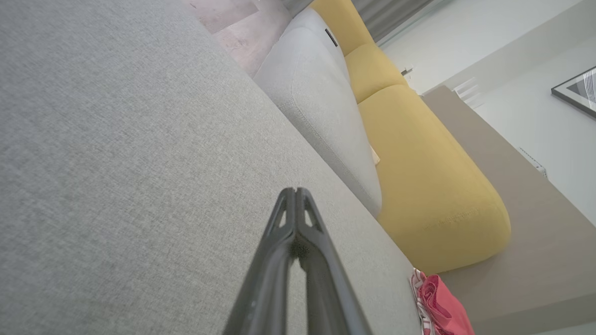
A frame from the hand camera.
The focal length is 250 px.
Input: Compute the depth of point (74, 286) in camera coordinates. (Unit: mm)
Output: 110
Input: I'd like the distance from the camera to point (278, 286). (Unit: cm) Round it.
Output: 6
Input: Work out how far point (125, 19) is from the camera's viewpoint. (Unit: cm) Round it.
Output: 22
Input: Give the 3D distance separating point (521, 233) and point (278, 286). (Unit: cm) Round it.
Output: 118
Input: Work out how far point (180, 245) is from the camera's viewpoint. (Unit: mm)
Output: 159
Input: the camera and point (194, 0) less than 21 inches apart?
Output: No
